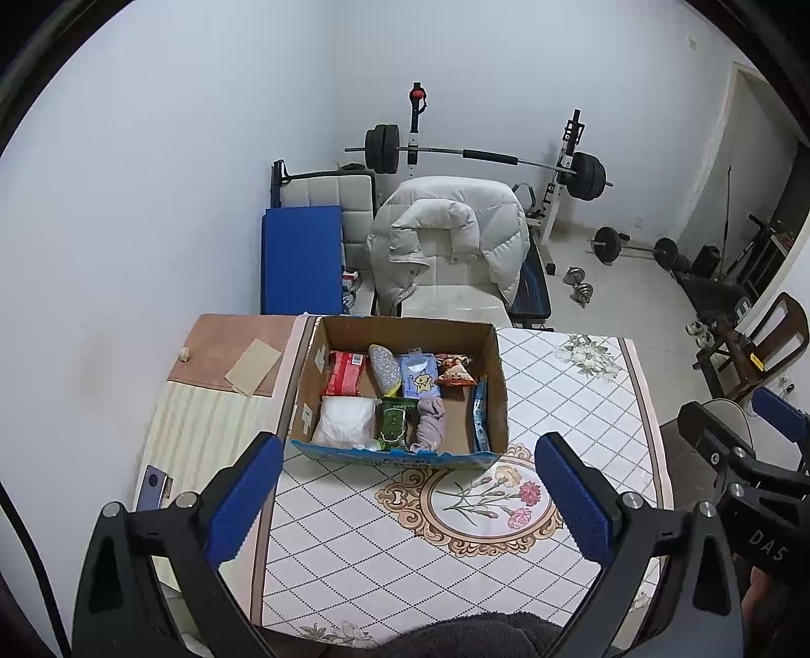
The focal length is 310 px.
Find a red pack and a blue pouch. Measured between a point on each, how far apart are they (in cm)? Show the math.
Red pack: at (345, 373), depth ≈ 57.9 cm
Blue pouch: at (419, 376), depth ≈ 58.7 cm
Gap in the image plane ≈ 14.1 cm
Depth gap = 58.7 − 57.9 = 0.8 cm
Straight-line distance = √(gap in the image plane² + depth gap²) = √(14.1² + 0.8²) = 14.1 cm
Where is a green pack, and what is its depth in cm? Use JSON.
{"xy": [393, 424], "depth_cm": 51.2}
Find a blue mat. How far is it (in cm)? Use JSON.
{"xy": [301, 258], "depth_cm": 103.8}
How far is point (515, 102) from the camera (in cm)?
146.9
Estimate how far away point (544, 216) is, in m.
1.95
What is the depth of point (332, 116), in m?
1.41
